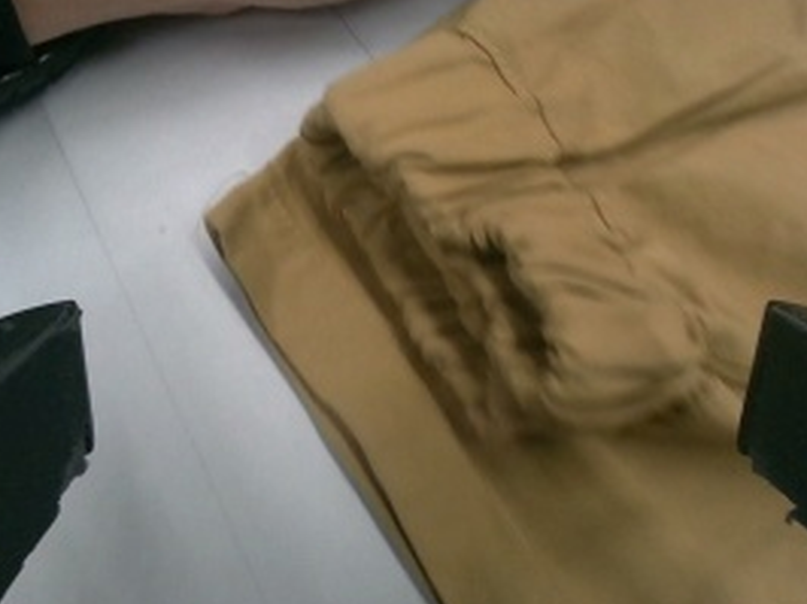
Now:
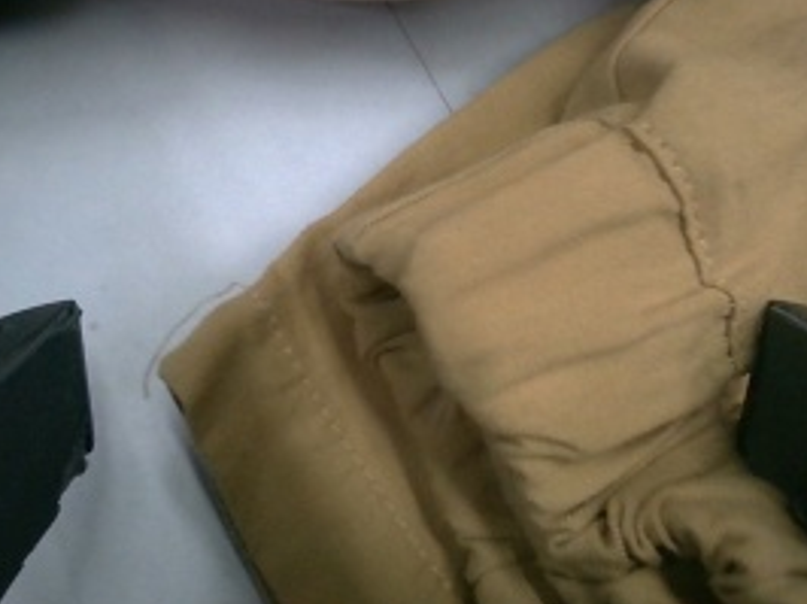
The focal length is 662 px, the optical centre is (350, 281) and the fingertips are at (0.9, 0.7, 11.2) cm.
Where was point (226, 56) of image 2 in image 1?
[233, 59]
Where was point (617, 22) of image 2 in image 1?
out of view
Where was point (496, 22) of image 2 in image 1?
[410, 14]
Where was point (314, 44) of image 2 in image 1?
[290, 44]
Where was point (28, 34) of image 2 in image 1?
[106, 65]
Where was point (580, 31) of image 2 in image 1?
[457, 6]
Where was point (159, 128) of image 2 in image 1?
[193, 108]
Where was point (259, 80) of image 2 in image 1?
[256, 71]
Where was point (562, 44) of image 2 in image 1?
[448, 17]
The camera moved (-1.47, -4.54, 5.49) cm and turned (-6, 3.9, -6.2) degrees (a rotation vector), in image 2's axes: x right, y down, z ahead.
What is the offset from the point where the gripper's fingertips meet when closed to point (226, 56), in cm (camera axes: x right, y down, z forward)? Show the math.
Match in image 1: (233, 59)
Lens distortion: small
With the camera's turn undone = (233, 59) rotated by (6, -3.9, 6.2) degrees = (210, -40)
Disparity in y = -40 − 56 = -96 px
Pixels from centre = -40 − 281 = -321 px
Depth = (focal length × move down − pixels from centre × move ahead) ÷ disparity = (662 × (-4.54) − (-321) × 5.49) ÷ (-96) = (-3005.48 − (-1762.29)) ÷ (-96) = -1243.19 ÷ (-96) = 12.9 cm
Right of the camera = (x − centre x) × depth ÷ focal length = (226 − 350) × 12.9 ÷ 662 = -2.4 cm
Down from the camera = (y − centre y) × depth ÷ focal length = (56 − 281) × 12.9 ÷ 662 = -4.4 cm
From the fingertips = (right, down, depth) − fingertips = (-2.4, -4.4, 12.9) − (0.9, 0.7, 11.2) = (-3.3, -5.1, 1.7) cm
Would closing now pinch that exact spot? no
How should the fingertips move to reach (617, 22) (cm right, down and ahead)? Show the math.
Match in image 1: out of view, so can't triangulate
Depth ≈ 10.7 cm
Right of the camera = (x − centre x) × depth ÷ focal length = (617 − 350) × 10.7 ÷ 662 = 4.3 cm
Down from the camera = (y − centre y) × depth ÷ focal length = (22 − 281) × 10.7 ÷ 662 = -4.2 cm
From the fingertips = (right, down, depth) − fingertips = (4.3, -4.2, 10.7) − (0.9, 0.7, 11.2) = (3.4, -4.9, -0.5) cm
Would closing now pinch that exact spot? no
